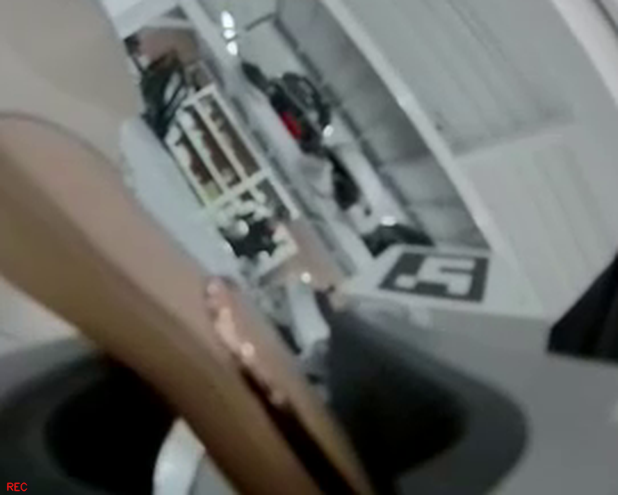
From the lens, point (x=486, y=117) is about 2.2 m away.
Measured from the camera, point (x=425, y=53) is 2.2 m away.
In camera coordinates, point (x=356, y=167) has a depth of 1.1 m.
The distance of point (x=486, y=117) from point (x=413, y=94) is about 0.7 m.
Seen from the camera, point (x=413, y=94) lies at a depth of 2.6 m.
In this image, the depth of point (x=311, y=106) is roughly 1.1 m.
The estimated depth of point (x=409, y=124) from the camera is 1.1 m.
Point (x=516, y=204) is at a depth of 2.6 m.
